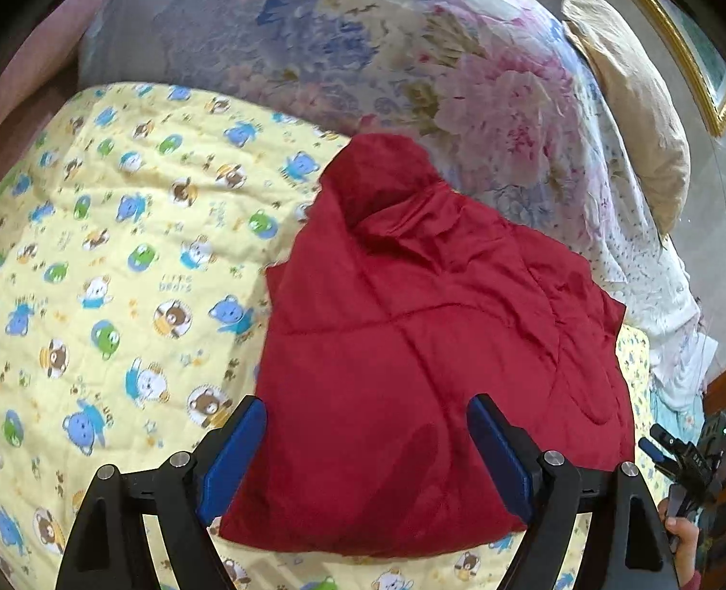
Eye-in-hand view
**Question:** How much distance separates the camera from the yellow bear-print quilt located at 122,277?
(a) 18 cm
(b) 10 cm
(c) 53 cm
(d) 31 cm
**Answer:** a

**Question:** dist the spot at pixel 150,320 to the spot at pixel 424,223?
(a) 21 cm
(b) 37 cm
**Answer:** a

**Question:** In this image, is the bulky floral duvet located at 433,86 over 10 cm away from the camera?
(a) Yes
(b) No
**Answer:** a

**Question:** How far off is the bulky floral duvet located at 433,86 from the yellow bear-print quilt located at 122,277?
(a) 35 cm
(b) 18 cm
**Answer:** a

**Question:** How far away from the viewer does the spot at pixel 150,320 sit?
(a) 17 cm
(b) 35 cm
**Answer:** a

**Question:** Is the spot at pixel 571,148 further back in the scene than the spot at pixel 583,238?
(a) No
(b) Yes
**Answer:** a

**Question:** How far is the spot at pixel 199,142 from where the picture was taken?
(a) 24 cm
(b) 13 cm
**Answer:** a

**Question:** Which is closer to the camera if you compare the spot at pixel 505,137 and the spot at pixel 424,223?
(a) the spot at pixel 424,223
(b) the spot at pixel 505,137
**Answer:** a

